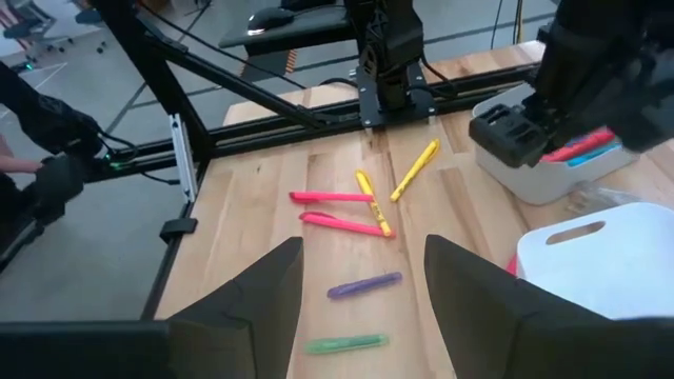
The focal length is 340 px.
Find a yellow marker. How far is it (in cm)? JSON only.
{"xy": [432, 151], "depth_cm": 52.4}
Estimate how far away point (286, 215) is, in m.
0.510
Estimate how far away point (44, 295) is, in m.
1.654
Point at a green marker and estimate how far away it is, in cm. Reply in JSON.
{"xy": [326, 345], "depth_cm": 36.4}
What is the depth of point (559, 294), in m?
0.343
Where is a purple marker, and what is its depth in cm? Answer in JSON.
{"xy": [352, 288], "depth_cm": 39.9}
